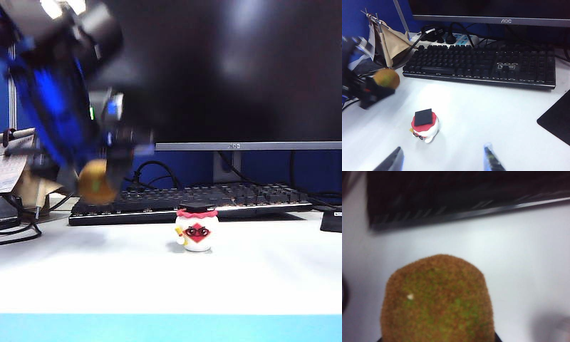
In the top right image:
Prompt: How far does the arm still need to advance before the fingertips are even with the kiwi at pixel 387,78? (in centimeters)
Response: 24.5

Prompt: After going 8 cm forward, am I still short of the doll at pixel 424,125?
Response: Yes.

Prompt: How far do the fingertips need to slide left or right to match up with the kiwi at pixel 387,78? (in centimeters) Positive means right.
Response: -15.0

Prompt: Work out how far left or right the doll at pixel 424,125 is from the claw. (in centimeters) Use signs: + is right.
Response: -6.0

